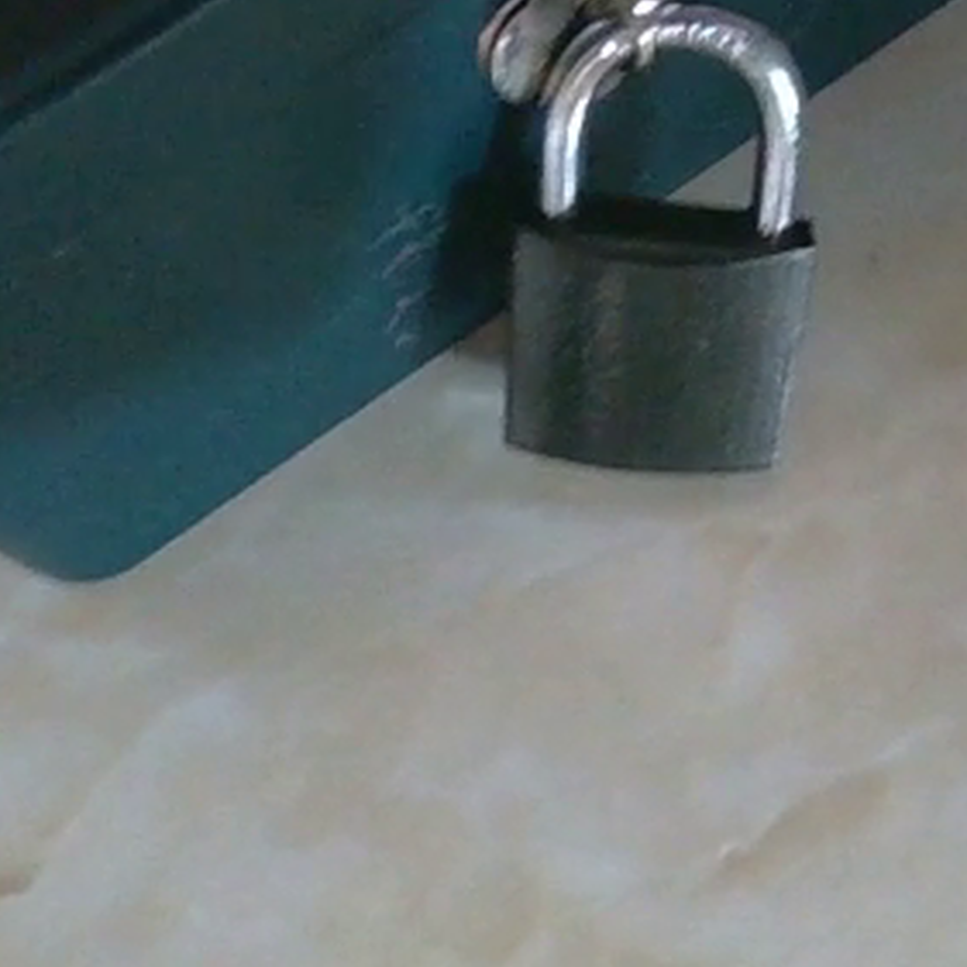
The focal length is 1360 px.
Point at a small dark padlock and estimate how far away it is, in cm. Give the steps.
Location: (662, 314)
Edges: (641, 471), (692, 9)
Size in the image = sqrt((692 - 641)^2 + (471 - 9)^2) = 465 px
True size ≈ 4.8 cm
Depth = focal length * true size / size in the image = 1360 * 4.8 / 465 = 14.0 cm
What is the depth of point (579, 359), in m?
0.14
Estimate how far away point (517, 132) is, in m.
0.14
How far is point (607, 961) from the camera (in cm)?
14.9
